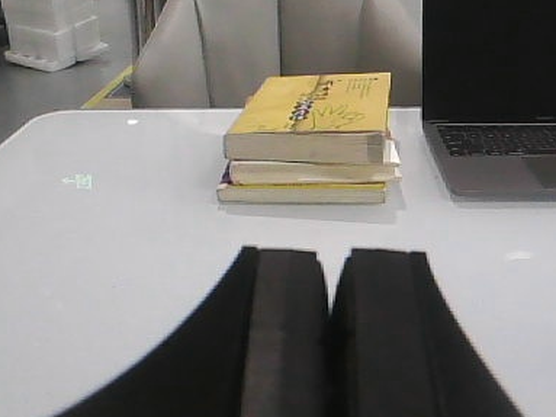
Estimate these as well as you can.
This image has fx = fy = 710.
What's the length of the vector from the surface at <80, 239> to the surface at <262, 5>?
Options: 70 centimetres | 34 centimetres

70 centimetres

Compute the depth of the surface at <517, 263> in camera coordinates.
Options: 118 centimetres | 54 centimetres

54 centimetres

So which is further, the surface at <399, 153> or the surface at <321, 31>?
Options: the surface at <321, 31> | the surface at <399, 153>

the surface at <321, 31>

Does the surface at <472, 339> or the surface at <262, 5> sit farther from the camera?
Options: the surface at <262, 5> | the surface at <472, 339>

the surface at <262, 5>

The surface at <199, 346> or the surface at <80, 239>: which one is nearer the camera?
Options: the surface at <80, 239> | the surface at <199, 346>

the surface at <199, 346>

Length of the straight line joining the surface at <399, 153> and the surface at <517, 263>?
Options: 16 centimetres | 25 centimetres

25 centimetres

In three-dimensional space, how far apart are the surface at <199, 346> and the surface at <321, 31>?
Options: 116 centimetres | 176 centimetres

116 centimetres

